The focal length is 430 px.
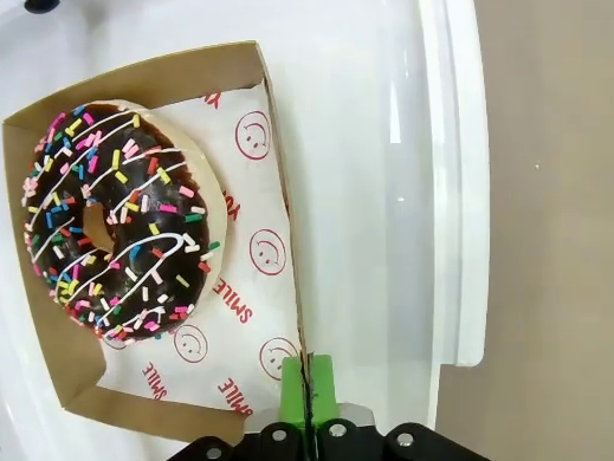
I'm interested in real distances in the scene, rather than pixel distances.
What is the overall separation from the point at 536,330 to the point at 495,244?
0.142 feet

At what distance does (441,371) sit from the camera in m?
0.171

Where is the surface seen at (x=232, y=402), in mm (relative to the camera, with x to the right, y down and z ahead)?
(-33, 75, 175)

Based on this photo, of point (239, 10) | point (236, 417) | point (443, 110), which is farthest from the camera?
point (236, 417)

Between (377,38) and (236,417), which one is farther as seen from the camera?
(236,417)

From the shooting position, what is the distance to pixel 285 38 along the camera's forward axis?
152 mm

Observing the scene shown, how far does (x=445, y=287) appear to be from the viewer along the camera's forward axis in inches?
5.52

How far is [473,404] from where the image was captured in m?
0.170

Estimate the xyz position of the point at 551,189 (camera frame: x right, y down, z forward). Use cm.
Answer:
(9.7, -1.7, 15.0)

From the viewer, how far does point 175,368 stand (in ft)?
0.586

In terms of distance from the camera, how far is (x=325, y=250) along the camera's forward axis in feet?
0.539

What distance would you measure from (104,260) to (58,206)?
2.9 cm

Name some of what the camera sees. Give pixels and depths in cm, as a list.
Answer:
- cardboard tray [50, 355]: 16.2 cm

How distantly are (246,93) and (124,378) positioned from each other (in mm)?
145

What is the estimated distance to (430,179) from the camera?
0.141 m

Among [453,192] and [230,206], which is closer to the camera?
[453,192]

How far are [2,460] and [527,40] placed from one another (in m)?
0.402

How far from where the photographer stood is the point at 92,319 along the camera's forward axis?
0.472 feet
